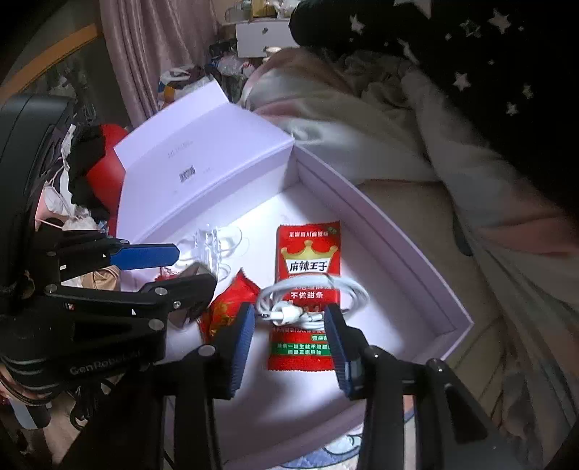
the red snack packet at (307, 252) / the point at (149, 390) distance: 168 mm
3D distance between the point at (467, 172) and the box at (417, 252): 101 mm
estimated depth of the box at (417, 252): 134 mm
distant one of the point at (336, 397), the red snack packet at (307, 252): The red snack packet at (307, 252)
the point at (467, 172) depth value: 143 mm
